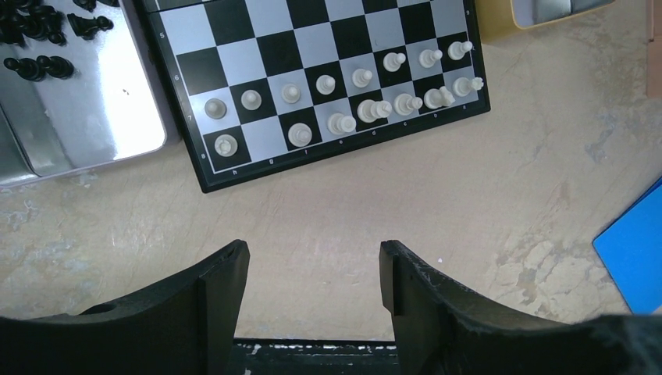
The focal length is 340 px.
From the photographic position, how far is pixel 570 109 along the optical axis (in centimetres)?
37.1

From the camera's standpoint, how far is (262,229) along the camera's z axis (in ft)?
1.025

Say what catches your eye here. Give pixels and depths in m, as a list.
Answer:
- board (266, 47): 0.271 m
- silver tray (94, 102): 0.262 m

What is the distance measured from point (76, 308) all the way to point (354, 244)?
0.251 metres

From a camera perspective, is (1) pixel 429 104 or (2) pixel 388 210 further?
(2) pixel 388 210

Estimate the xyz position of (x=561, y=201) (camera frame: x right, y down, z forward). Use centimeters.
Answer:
(26.5, 1.2, 39.1)

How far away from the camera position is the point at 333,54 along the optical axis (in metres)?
0.284

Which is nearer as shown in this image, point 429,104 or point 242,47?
point 242,47

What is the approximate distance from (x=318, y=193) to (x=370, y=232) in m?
0.068

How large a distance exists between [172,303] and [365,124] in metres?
0.248

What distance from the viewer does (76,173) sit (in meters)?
0.262

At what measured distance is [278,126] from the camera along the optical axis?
283 millimetres

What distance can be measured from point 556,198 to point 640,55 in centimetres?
18.8

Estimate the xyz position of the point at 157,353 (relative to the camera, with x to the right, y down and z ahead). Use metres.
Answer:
(-0.038, 0.034, 0.070)

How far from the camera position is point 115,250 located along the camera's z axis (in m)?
0.285

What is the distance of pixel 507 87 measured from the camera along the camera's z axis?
34.8cm

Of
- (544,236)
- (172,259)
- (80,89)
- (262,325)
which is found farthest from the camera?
(544,236)

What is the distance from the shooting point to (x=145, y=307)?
2.85 inches
